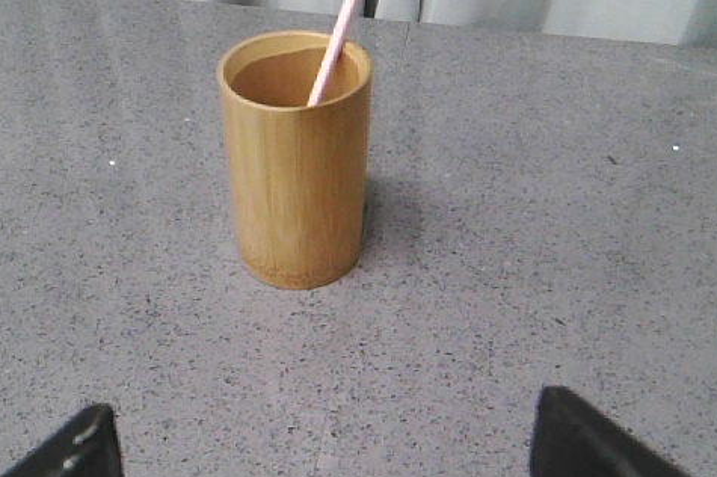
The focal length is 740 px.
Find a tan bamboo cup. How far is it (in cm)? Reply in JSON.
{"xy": [298, 156], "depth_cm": 37.4}
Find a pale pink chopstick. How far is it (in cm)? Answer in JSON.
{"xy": [337, 35], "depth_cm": 40.3}
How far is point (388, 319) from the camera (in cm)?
43.2
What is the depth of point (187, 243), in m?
0.477
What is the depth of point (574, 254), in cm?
47.5
